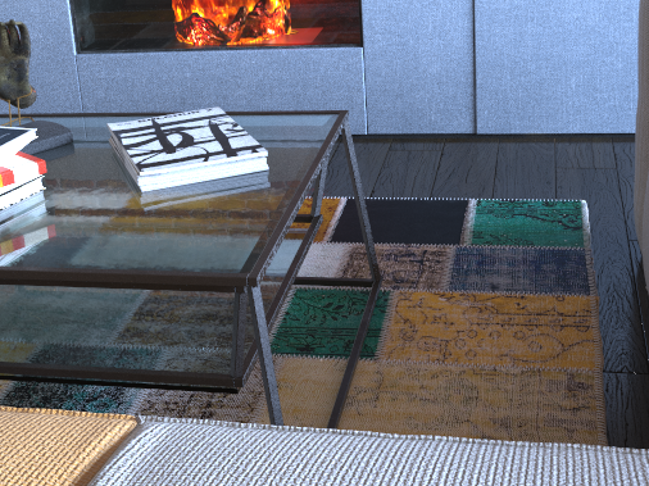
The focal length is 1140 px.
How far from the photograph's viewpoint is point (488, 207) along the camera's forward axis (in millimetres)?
2760

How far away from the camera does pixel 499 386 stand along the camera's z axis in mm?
2002

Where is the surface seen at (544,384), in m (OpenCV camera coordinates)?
(0.37, 0.24, 2.00)

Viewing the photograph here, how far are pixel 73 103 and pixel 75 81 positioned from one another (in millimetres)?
71

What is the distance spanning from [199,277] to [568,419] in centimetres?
72

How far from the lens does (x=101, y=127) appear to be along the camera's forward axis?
2.19 m

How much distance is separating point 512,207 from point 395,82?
2.17 feet

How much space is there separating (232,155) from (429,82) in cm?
145

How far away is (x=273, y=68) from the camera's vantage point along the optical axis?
3286mm

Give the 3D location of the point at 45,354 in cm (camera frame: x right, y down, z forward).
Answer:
(-44, 18, 179)

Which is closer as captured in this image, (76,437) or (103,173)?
(76,437)

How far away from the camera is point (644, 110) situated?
7.39 ft

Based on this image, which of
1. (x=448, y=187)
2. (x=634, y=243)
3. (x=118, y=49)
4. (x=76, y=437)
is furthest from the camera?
(x=118, y=49)

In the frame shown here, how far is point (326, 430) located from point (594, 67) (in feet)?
6.96

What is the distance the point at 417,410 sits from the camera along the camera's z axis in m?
1.94

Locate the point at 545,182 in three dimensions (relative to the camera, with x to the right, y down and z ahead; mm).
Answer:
(553, -154, 2915)

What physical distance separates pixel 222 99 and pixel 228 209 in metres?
1.66

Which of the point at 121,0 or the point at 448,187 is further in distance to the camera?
the point at 121,0

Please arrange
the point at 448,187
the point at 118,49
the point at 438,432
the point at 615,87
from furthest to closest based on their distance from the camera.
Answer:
1. the point at 118,49
2. the point at 615,87
3. the point at 448,187
4. the point at 438,432

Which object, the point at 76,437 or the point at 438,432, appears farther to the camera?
the point at 438,432

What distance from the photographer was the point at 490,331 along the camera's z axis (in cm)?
219

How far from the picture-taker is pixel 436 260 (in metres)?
2.49

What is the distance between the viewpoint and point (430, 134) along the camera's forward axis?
3.29 metres
